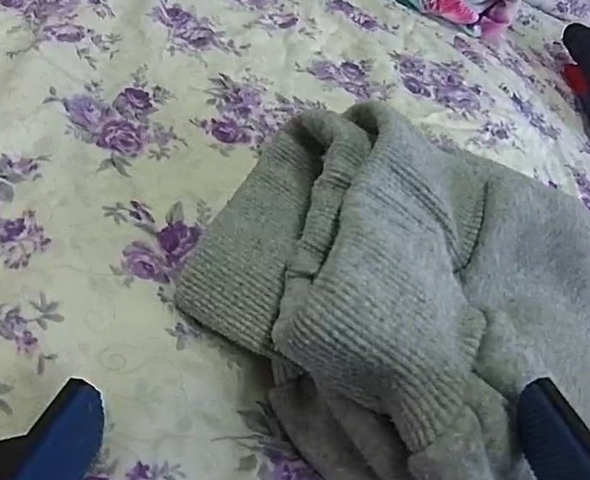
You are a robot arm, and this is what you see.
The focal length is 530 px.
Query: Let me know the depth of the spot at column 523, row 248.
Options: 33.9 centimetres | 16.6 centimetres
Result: 16.6 centimetres
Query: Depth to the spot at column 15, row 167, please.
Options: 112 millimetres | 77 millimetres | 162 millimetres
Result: 162 millimetres
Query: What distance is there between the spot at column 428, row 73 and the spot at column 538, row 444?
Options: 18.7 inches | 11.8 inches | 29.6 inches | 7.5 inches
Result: 11.8 inches
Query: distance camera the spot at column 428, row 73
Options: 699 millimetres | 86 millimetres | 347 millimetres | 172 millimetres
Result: 347 millimetres
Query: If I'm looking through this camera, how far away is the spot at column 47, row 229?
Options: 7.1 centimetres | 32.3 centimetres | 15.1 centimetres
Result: 15.1 centimetres
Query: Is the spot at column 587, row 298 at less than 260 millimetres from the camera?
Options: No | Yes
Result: Yes
